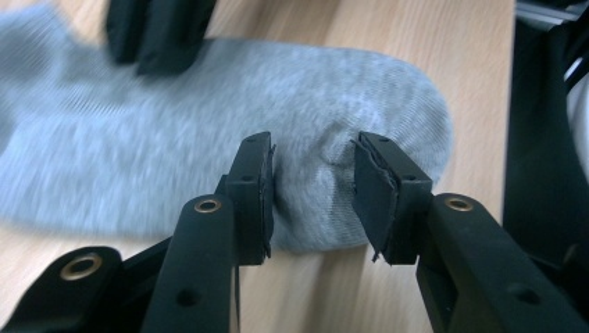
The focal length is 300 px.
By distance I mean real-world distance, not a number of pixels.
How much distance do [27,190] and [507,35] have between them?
0.677 ft

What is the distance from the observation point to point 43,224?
0.096m

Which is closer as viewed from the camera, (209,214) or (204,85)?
(209,214)

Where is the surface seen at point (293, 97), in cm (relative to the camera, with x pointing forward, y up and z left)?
(11.6, 2.7, 0.0)

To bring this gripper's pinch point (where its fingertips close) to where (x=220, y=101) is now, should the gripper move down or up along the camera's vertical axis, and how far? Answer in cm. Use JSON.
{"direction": "up", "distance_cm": 2.7}

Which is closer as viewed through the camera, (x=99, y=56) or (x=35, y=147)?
(x=35, y=147)

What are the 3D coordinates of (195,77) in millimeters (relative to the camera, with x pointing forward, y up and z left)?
(120, 36, 40)

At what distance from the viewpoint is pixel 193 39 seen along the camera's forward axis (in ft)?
0.356

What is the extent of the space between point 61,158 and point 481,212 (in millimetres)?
128

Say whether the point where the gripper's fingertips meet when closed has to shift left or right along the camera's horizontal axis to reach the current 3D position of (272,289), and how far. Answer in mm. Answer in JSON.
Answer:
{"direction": "left", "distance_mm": 17}

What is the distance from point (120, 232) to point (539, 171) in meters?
0.201

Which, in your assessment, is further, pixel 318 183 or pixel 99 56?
pixel 99 56

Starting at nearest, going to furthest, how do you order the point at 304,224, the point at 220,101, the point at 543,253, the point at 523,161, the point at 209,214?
the point at 209,214
the point at 304,224
the point at 220,101
the point at 543,253
the point at 523,161

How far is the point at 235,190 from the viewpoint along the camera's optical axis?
0.071 meters

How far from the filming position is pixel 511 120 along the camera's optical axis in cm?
18.4

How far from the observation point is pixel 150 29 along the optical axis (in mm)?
103

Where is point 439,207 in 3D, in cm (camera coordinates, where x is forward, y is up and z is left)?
(6.7, -0.9, -3.2)

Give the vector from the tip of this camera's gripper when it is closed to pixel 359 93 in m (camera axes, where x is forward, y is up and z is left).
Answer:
(0.003, 0.030, -0.015)

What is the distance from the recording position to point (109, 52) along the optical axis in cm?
10.8

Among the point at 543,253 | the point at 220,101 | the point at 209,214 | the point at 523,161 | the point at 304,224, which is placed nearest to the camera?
the point at 209,214

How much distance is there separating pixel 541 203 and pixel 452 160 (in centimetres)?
8.3

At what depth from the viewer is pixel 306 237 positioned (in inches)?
3.73

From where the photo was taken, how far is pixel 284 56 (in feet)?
0.410

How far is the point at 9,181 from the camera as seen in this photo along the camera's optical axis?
0.100 m

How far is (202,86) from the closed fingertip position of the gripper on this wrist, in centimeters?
5.8

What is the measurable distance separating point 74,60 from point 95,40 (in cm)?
2.0
